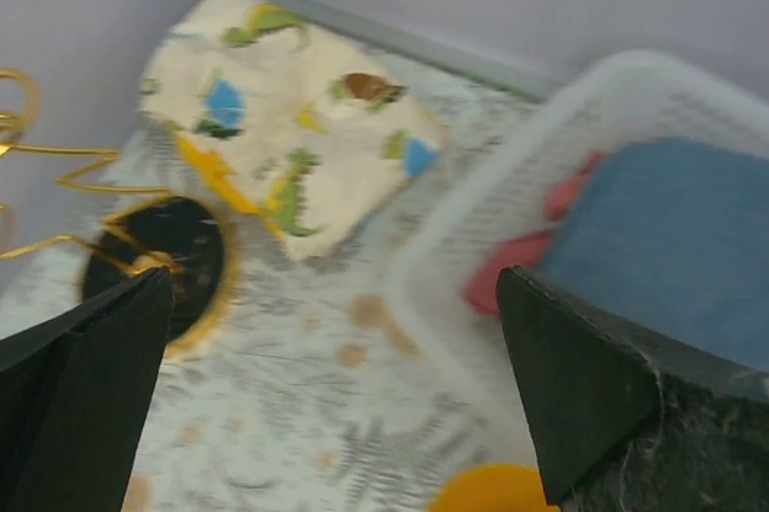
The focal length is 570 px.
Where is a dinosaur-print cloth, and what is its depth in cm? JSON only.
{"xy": [286, 118], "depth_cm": 52.5}
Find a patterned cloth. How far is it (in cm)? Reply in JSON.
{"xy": [309, 428], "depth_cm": 44.0}
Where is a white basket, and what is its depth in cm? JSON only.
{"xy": [640, 96], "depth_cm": 40.2}
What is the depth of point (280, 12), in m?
0.565
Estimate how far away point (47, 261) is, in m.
0.576
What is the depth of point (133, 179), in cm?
59.4
